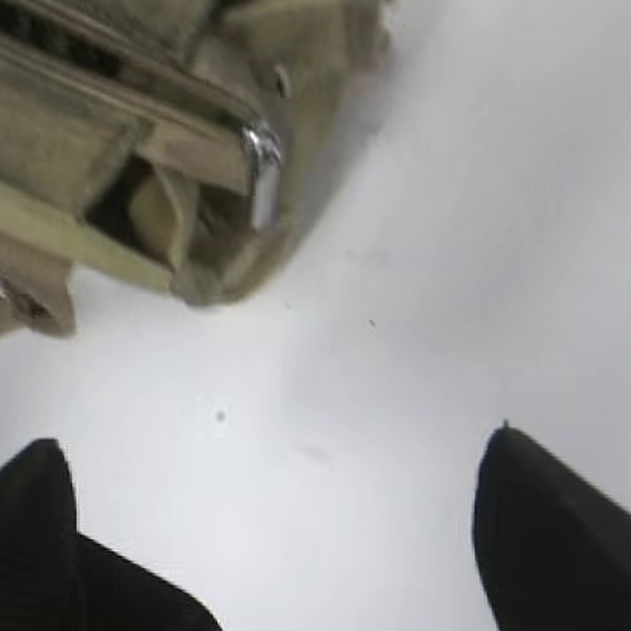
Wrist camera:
Sideways adjustment for the bag at (129, 138)?
(A) 3.3 cm to the left
(B) 3.3 cm to the right
Answer:
A
Estimate the camera's range to the bag at (129, 138).
(A) 17.9 cm
(B) 25.7 cm
Answer:
A
